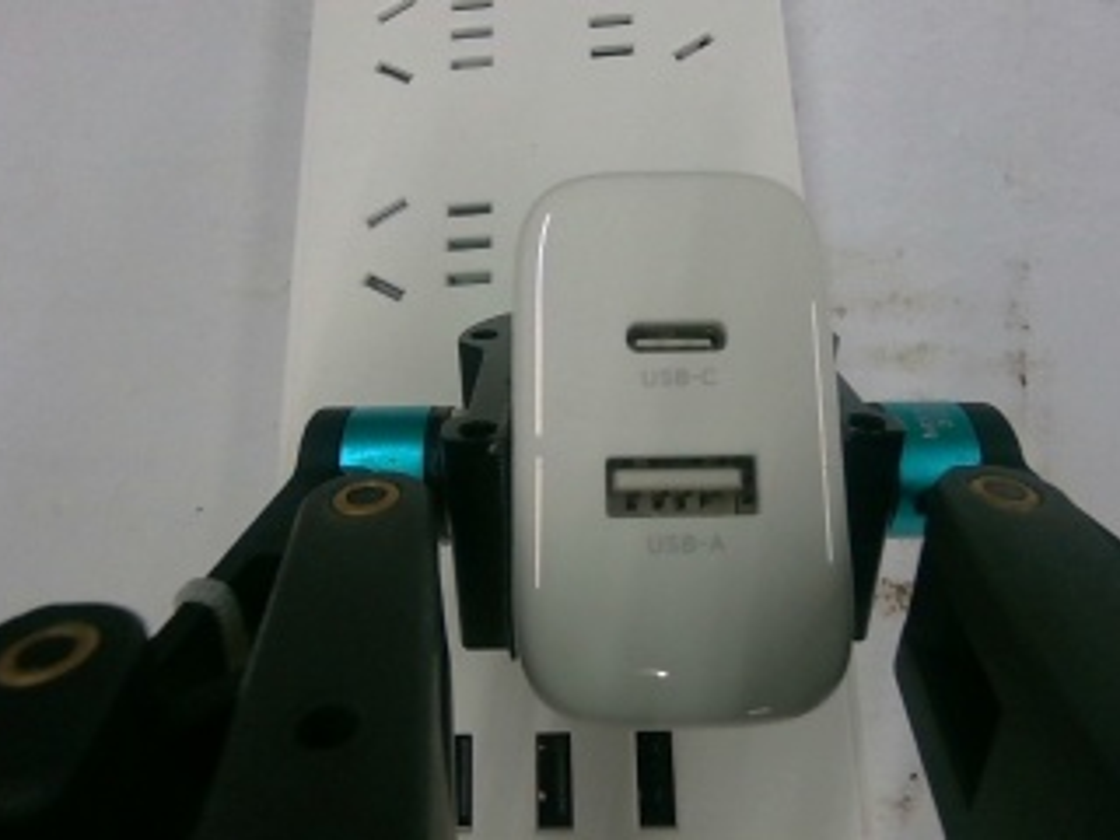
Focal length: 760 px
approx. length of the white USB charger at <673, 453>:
0.059 m
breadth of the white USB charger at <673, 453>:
0.034 m
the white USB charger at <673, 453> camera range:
0.079 m
